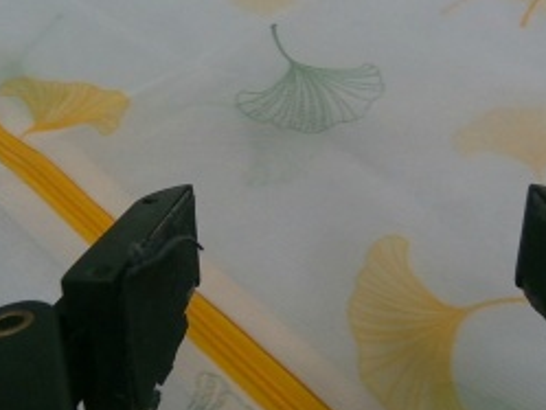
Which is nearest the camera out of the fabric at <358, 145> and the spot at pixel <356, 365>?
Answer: The spot at pixel <356, 365>
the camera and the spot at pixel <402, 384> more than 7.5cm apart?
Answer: Yes
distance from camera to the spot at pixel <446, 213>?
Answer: 15.2cm
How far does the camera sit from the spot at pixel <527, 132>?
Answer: 16.8cm
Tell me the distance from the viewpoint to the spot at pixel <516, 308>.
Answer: 13.7cm
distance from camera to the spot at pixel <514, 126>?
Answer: 17.0cm
